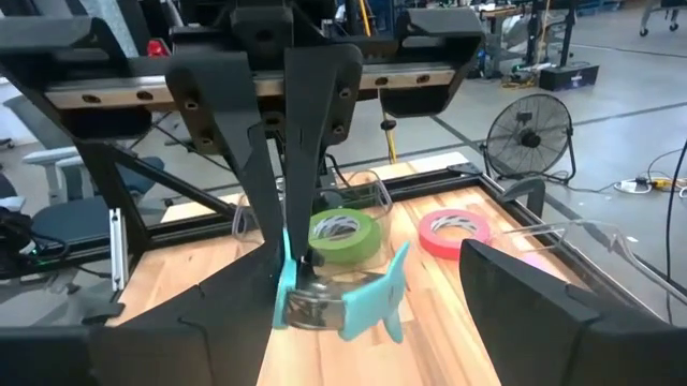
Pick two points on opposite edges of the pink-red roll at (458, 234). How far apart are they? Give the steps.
True size ≈ 12.0 cm
Edges: (417, 227), (489, 240)
Size in the image = sqrt((489 - 417)^2 + (240 - 227)^2) = 73 px
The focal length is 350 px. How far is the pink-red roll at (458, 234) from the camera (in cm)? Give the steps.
Distance = focal length * true size / size in the image = 350 * 12.0 / 73 = 57.5 cm
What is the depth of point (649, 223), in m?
1.857
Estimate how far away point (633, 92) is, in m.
3.626
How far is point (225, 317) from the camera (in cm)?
6.5
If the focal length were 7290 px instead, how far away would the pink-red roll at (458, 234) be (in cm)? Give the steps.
Distance = focal length * true size / size in the image = 7290 * 12.0 / 73 = 1198.4 cm
